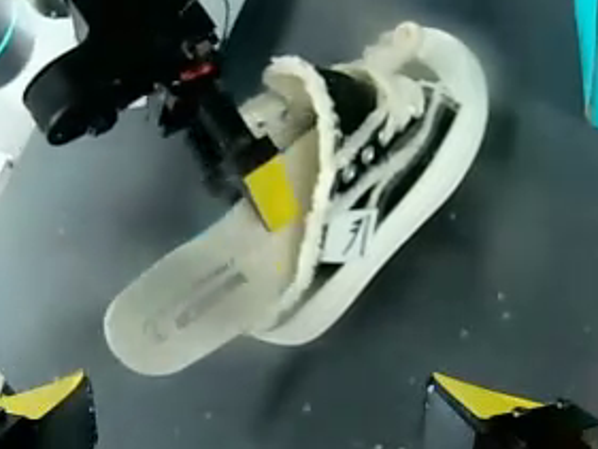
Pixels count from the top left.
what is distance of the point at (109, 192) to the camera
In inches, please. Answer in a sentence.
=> The camera is separated from the point at (109, 192) by 18.9 inches.
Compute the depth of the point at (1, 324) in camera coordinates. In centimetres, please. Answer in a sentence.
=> The depth of the point at (1, 324) is 49.8 centimetres.
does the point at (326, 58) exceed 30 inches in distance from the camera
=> no
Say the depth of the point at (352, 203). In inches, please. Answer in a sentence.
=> The estimated depth of the point at (352, 203) from the camera is 10.2 inches.
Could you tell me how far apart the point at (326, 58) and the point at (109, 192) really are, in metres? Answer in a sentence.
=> Measured point to point, the point at (326, 58) and the point at (109, 192) are 0.280 metres apart.
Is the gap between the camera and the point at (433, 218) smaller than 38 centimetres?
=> yes
